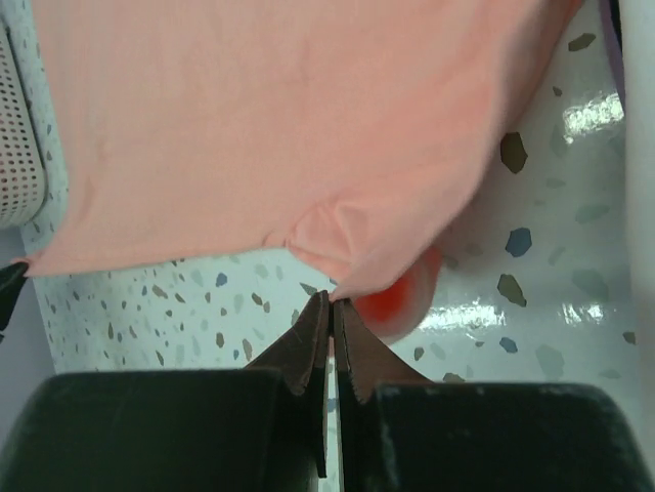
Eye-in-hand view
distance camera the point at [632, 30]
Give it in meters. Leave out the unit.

0.119

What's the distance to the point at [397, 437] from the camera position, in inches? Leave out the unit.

1.2

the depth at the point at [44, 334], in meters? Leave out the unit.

0.714

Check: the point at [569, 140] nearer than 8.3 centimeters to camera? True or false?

False.

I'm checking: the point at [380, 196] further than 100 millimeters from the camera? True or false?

True.

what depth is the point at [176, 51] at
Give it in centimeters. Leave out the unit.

33.2

